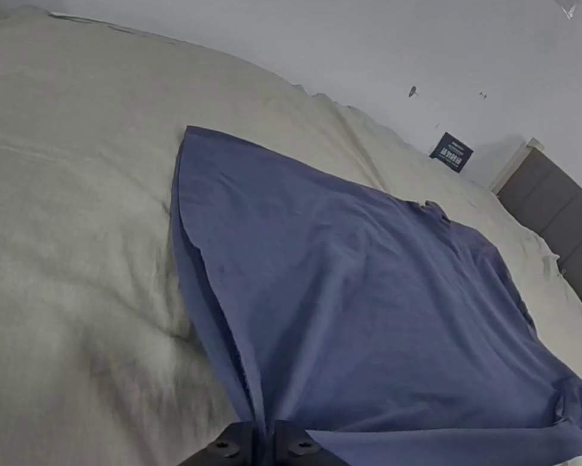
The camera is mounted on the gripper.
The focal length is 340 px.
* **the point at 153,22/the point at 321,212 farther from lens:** The point at 153,22.
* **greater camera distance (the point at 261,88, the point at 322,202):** The point at 261,88.
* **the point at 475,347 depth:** 36.8 cm.
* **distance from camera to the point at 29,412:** 13.4 cm.
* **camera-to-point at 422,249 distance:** 47.1 cm.
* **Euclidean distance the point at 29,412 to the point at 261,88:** 79.4 cm.
